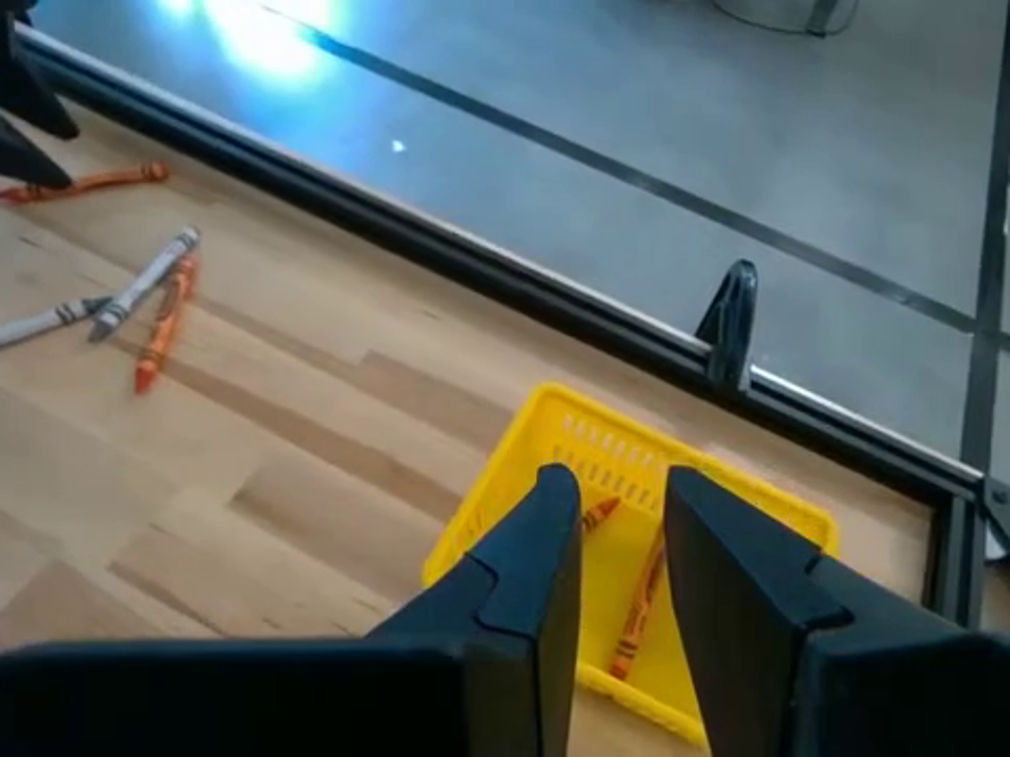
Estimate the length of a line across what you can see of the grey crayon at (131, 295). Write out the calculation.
Real size ≈ 8.9 cm
Edges: (88, 339), (197, 230)
Size in pixels = sqrt((197 - 88)^2 + (339 - 230)^2) = 154 px
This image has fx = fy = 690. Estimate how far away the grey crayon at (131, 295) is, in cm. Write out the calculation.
Depth = focal length * real size / size in pixels = 690 * 8.9 / 154 = 39.9 cm
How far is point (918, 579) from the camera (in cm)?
36.4
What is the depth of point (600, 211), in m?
1.840
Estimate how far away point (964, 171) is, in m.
2.278
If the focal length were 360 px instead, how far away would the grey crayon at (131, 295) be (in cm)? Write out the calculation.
Depth = focal length * real size / size in pixels = 360 * 8.9 / 154 = 20.8 cm
